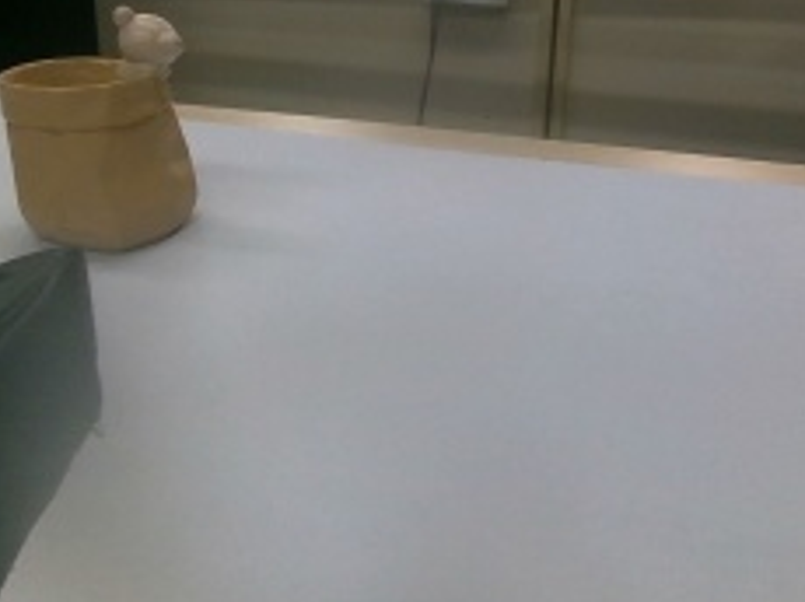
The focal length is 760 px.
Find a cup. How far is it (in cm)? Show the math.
Position in the image: (99, 155)
Edges: (11, 167), (184, 137)
Size in the image = sqrt((184 - 11)**2 + (167 - 137)**2) = 176 px
Real size ~ 7.9 cm
Distance from the camera = focal length * real size / size in the image = 760 * 7.9 / 176 = 34.1 cm
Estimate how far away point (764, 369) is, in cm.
26.5
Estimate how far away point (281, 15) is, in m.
1.62
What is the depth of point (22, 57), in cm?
142.5
